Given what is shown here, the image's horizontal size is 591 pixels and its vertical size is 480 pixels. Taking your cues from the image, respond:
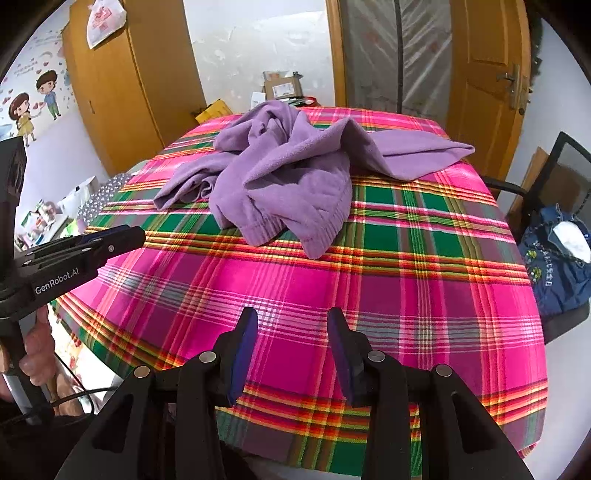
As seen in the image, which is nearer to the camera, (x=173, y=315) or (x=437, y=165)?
(x=173, y=315)

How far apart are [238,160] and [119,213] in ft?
0.961

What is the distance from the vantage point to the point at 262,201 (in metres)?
0.189

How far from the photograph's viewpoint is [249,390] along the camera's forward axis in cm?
15.0

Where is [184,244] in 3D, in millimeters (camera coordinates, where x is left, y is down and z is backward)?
(140, -12, -265)

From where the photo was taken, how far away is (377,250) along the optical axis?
0.223m

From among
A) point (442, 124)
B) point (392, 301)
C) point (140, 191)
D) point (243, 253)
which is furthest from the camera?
point (442, 124)

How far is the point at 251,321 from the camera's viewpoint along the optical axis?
0.106 metres

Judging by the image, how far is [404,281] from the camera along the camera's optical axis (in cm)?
19.6

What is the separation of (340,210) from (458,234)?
15.2 cm

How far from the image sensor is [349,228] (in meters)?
0.246

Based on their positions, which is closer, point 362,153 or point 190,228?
point 362,153

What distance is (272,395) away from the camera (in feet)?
0.479

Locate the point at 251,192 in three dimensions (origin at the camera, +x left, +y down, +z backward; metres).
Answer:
(0.037, -0.052, -0.186)

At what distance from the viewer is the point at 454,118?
1.044 m

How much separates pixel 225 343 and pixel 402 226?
228mm

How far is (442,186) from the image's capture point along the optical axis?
28.4 centimetres

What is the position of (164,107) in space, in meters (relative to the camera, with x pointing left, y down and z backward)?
(0.795, -0.893, -1.006)

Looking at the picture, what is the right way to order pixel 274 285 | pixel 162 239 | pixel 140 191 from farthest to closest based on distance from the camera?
pixel 140 191 > pixel 162 239 > pixel 274 285

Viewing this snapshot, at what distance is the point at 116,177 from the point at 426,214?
92.6 cm

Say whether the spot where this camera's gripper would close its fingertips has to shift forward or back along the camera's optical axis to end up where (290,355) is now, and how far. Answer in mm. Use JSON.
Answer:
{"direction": "forward", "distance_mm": 37}

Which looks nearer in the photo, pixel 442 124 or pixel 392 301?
pixel 392 301

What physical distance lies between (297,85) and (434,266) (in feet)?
4.605

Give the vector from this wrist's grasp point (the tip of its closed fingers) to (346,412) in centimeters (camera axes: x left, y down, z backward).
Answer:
(-3.6, 7.7, -0.2)

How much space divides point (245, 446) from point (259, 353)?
3.11 inches

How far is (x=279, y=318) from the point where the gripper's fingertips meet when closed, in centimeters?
6.4

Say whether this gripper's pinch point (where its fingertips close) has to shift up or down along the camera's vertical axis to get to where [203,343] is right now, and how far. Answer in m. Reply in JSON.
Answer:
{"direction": "down", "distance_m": 0.043}
